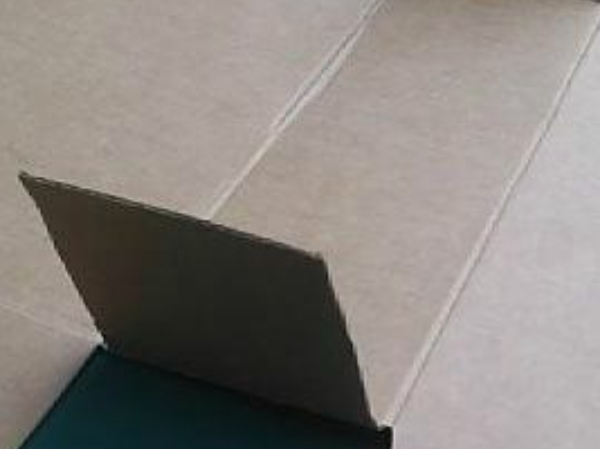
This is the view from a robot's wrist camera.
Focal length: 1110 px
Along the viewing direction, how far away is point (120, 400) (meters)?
0.344 m
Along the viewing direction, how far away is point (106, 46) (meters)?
0.490 m
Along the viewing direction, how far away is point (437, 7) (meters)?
0.532 m
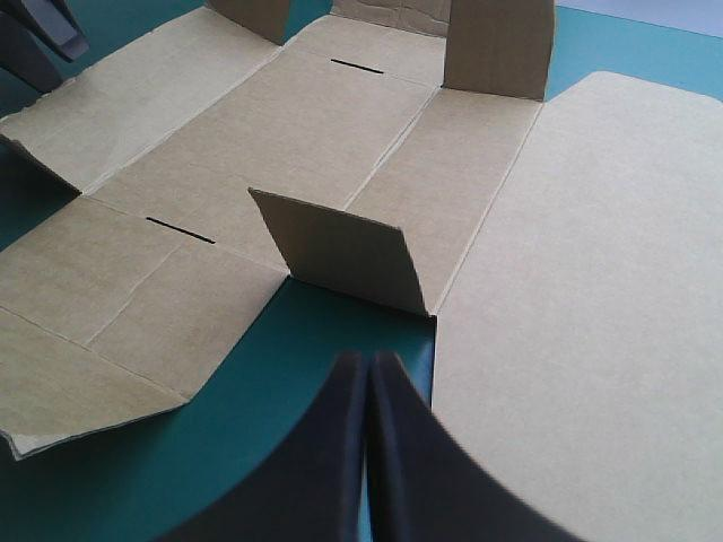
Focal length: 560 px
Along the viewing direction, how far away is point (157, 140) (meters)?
0.461 m
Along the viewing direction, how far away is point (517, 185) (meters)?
0.438 m
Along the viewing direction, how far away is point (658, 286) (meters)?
0.368 m
